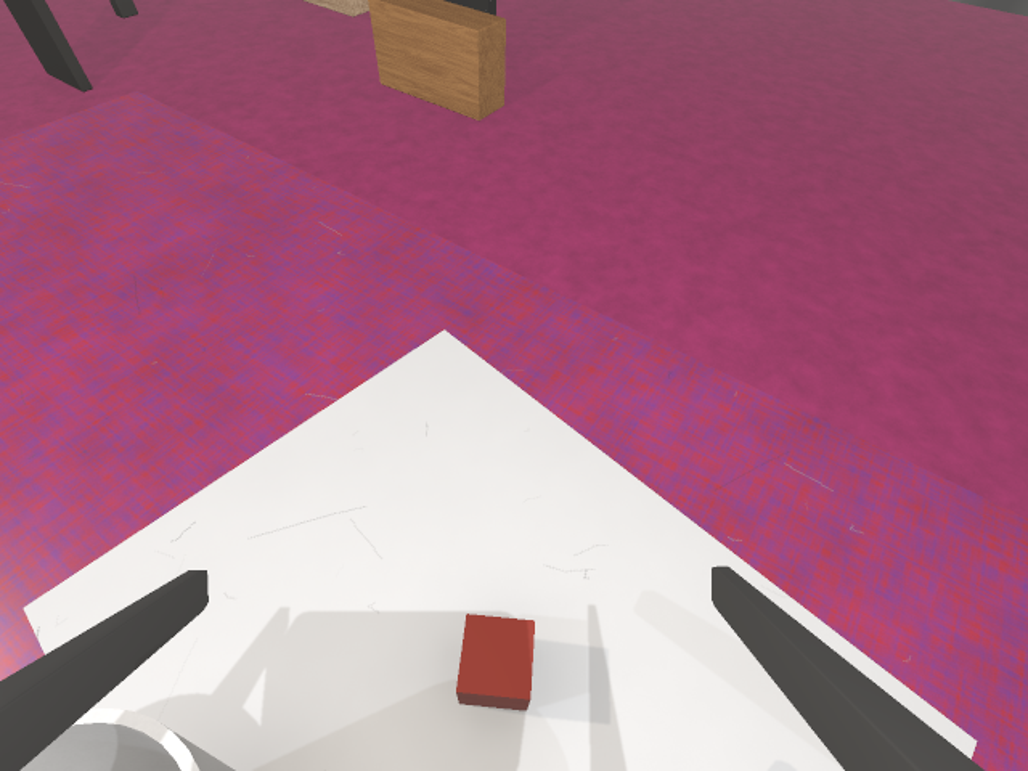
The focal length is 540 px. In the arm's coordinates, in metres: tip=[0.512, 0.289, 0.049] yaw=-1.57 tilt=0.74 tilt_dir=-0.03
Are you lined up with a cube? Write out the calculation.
Cube: at (497, 662)
Going straight down, the gripper lands at: (473, 682)
Gap right in the picture ≈ 0.009 m
Gap up in the picture ≈ 0.007 m
Picture right, in the arm's axes = (cos(yaw), sin(yaw)) = (cos(-1.57), sin(-1.57)) = (0.001, -1.000)
Picture up, in the arm's axes = (-sin(yaw), cos(yaw)) = (1.000, 0.001)
Move = gap right × picture right + gap up × picture up = 0.009 × (0.001, -1.000) + 0.007 × (1.000, 0.001) = (0.007, -0.009) m
Target = tip + move = (0.512, 0.289) + (0.007, -0.009) = (0.519, 0.280) m
Length of the move = √(0.007² + (-0.009)²) = 0.011 m
Lined up (within 0.02 m)? 0.011 < 0.02, so yes
